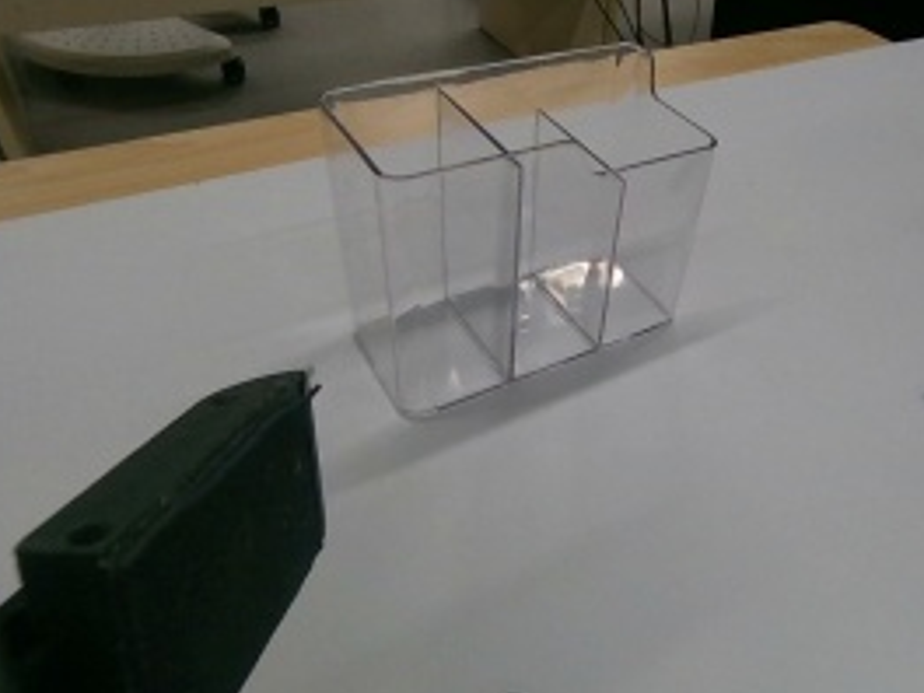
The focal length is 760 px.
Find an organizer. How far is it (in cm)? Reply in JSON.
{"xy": [523, 169], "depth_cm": 23.1}
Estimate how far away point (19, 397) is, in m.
0.270
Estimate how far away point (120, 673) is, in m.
0.060
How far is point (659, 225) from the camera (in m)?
0.285
